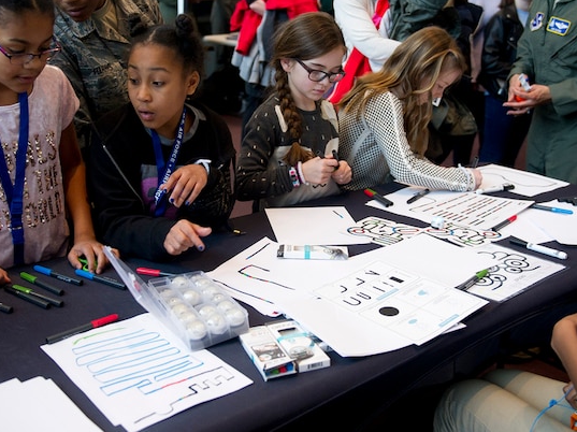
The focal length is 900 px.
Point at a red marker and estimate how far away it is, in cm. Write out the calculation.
Location: (82, 329)
Edge pixels: (44, 342), (118, 316)
Size in the image = √((118 − 44)² + (342 − 316)²) = 78 px
Actual size ≈ 13.6 cm
Depth = focal length × actual size / size in the image = 900 × 13.6 / 78 = 156.9 cm
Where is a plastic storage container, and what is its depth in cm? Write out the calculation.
Location: (188, 305)
Edge pixels: (105, 249), (245, 331)
Size in the image = √((245 − 105)² + (331 − 249)²) = 162 px
Actual size ≈ 28.0 cm
Depth = focal length × actual size / size in the image = 900 × 28.0 / 162 = 155.6 cm
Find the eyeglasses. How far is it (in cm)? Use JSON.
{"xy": [24, 55], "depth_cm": 170.1}
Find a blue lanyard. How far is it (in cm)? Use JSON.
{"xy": [2, 160], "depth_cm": 177.3}
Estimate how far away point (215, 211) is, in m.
1.937
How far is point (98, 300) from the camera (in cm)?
163.6
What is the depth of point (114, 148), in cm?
188.3
